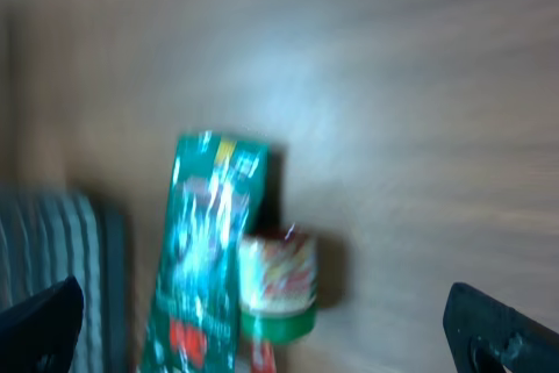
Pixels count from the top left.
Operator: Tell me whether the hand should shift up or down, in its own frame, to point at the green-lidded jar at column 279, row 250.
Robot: down
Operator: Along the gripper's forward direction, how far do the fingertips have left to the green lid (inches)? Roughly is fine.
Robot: 6
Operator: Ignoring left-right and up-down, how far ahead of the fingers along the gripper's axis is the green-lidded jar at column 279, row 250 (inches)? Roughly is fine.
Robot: 7
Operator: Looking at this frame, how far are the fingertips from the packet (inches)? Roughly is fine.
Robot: 11
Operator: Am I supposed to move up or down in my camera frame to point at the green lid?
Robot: down
